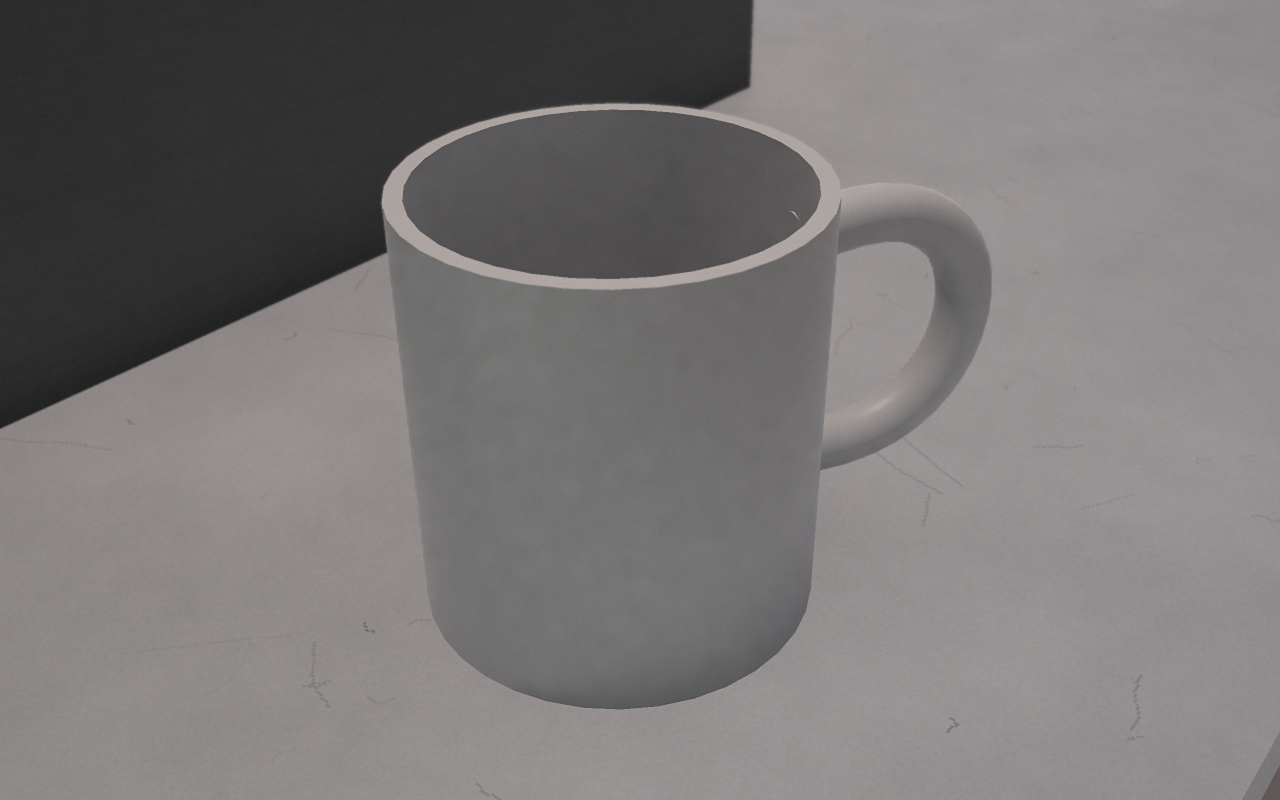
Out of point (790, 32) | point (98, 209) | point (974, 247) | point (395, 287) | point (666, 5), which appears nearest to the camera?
point (395, 287)

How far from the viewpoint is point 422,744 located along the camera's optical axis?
0.210m

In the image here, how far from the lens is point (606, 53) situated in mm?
397

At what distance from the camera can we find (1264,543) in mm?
251

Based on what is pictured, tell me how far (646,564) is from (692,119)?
0.078 meters

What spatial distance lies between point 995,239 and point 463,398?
20.9cm

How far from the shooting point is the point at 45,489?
0.268m

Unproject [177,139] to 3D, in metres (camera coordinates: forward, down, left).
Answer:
(0.295, -0.057, 0.101)

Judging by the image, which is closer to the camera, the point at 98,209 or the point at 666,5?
the point at 98,209

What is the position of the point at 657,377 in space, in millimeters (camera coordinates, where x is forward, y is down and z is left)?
(184, -3, -2)

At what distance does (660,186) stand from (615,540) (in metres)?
0.071

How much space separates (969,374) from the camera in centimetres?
30.2

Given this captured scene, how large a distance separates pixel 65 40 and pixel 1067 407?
8.60 inches

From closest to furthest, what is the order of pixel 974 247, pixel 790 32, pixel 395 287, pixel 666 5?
pixel 395 287 → pixel 974 247 → pixel 666 5 → pixel 790 32

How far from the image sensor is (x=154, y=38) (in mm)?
283

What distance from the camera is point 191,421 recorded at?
0.288 meters

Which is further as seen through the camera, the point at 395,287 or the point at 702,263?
the point at 702,263

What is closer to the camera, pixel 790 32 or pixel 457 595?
pixel 457 595

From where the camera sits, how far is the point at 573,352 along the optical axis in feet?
0.595

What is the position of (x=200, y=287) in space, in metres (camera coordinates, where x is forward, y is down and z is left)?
(0.313, -0.026, 0.101)

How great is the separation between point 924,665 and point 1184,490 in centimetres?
7.6

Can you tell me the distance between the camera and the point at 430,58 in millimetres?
344
